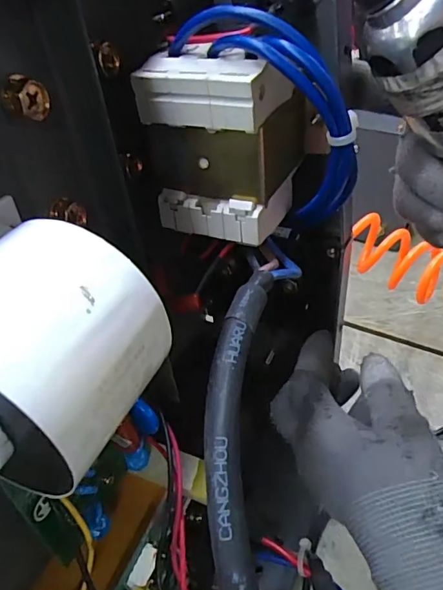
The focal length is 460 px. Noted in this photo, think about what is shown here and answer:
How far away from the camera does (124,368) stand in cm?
12.6

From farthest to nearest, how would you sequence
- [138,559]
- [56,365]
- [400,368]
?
[400,368] → [138,559] → [56,365]

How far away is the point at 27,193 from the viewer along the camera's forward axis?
0.655 ft

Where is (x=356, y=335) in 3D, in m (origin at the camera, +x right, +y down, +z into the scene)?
(0.168, 0.051, 0.576)

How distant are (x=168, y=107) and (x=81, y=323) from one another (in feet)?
0.364

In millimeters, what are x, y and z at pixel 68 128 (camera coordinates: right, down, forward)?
(-63, -69, 191)

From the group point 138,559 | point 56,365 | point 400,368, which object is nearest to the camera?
point 56,365

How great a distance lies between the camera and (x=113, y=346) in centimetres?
12.4

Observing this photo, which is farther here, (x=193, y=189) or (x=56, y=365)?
(x=193, y=189)

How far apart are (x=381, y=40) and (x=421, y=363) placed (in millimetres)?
445

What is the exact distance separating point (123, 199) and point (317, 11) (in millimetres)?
118

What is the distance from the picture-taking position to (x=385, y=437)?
22.8cm

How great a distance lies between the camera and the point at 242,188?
20.7 centimetres

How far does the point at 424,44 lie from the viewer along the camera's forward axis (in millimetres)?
164

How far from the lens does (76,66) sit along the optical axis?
0.176 meters

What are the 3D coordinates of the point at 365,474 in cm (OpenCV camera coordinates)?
(7.0, 8.7, 22.4)

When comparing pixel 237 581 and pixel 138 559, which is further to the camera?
pixel 138 559

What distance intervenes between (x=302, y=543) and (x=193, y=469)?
98mm

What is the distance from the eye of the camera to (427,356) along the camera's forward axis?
0.548 meters

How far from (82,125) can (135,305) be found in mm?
99

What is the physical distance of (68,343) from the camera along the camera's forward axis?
0.113 m

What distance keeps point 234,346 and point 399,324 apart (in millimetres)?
477

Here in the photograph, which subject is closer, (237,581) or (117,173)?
(237,581)
